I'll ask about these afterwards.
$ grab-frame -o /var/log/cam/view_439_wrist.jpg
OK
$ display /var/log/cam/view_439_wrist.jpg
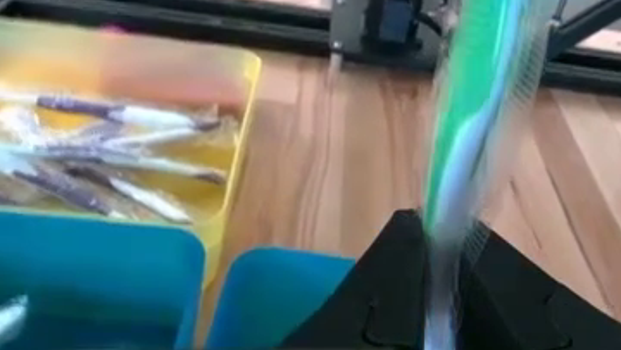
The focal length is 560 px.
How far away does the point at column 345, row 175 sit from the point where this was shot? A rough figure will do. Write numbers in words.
Four hundred thirty-five millimetres
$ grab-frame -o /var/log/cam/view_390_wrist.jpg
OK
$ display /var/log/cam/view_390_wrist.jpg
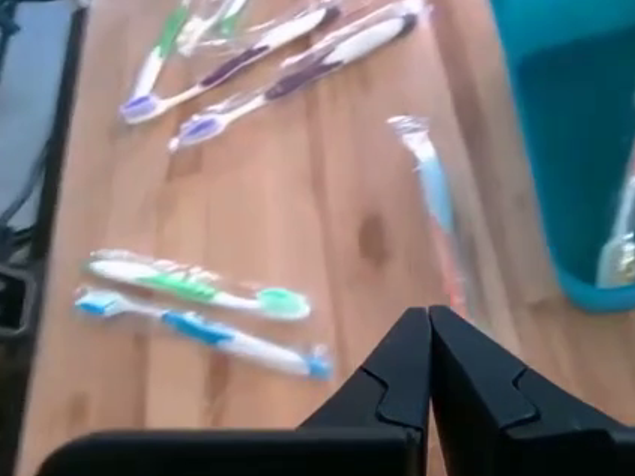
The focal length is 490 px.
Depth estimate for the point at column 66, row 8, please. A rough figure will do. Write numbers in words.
Five hundred twenty millimetres
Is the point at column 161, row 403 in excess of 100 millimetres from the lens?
Yes
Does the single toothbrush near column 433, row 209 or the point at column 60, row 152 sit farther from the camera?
The point at column 60, row 152
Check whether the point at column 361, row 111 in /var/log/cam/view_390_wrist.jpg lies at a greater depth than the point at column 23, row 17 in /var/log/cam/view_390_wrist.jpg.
No
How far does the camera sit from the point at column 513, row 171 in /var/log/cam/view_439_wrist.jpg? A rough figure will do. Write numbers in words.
Four hundred fifty-three millimetres
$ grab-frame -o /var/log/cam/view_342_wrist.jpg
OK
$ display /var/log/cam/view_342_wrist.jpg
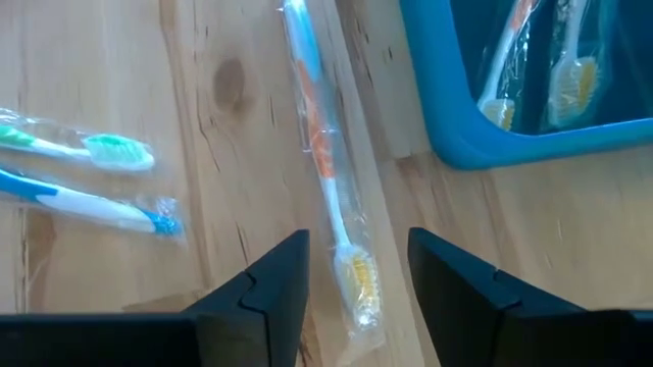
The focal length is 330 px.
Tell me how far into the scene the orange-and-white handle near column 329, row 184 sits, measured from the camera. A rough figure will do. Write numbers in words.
One hundred fifty-six millimetres
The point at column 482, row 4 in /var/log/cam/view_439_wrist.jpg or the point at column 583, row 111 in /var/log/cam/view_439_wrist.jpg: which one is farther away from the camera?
The point at column 583, row 111 in /var/log/cam/view_439_wrist.jpg
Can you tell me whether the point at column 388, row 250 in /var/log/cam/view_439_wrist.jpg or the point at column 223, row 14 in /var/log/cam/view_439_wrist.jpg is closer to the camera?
The point at column 388, row 250 in /var/log/cam/view_439_wrist.jpg
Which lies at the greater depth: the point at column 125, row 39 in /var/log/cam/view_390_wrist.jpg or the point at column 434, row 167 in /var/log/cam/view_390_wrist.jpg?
The point at column 125, row 39 in /var/log/cam/view_390_wrist.jpg
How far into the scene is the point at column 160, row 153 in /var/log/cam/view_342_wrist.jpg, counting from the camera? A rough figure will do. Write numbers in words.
One hundred sixty-four millimetres
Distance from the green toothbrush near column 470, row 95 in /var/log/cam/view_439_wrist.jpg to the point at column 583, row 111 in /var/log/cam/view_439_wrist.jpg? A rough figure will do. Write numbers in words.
Five hundred twenty-six millimetres
